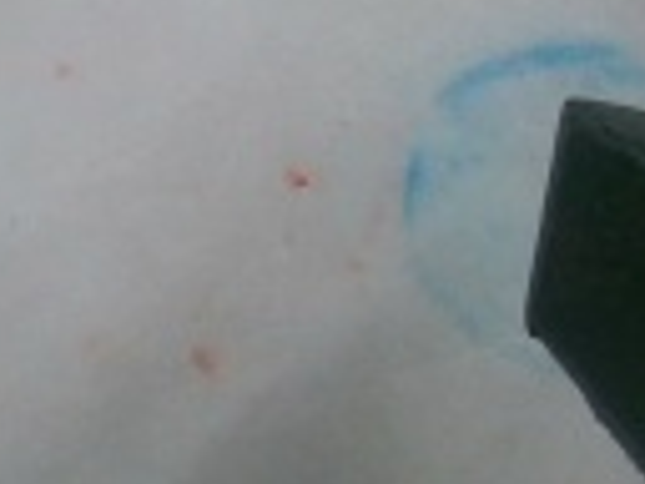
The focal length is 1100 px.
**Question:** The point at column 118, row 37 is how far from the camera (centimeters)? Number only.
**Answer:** 16.8

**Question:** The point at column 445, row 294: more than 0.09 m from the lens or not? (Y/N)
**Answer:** Y

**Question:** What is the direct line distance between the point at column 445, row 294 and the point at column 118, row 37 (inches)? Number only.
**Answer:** 2.5

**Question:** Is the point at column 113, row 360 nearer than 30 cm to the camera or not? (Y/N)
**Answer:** Y

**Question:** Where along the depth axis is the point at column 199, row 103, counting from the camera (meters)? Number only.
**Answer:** 0.161

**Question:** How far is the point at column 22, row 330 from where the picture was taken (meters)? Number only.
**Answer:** 0.146

